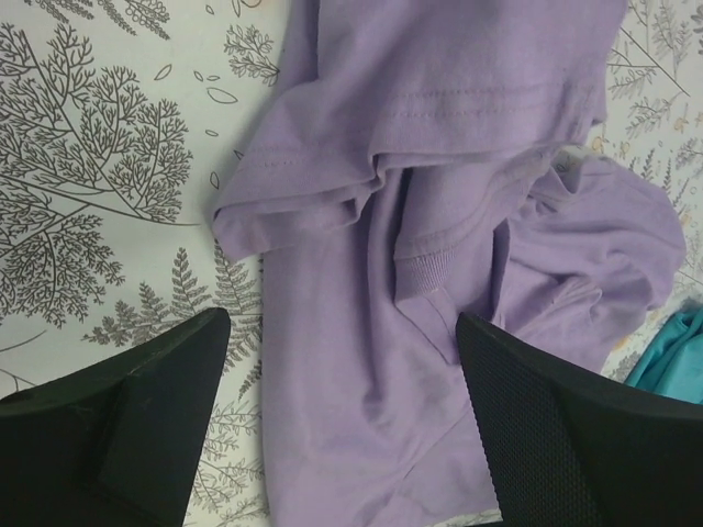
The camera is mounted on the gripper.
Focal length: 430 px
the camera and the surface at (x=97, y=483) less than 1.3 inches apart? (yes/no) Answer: no
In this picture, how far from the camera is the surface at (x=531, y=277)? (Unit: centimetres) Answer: 29.4 centimetres
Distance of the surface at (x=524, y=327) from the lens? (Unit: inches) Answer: 11.4 inches
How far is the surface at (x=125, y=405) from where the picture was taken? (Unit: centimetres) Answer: 8.1 centimetres
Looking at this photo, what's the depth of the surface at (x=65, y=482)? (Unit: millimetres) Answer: 65 millimetres
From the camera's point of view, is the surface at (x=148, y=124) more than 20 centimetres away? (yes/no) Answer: no
